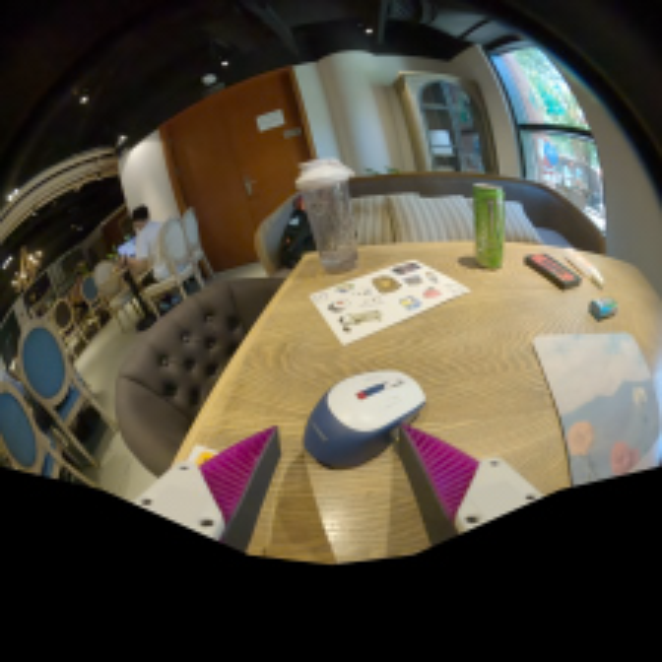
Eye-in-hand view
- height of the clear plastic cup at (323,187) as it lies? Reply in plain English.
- Its top is 20.5 cm up.
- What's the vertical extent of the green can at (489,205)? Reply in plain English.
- I'd say 14.2 cm.
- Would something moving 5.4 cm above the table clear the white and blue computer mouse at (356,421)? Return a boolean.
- True
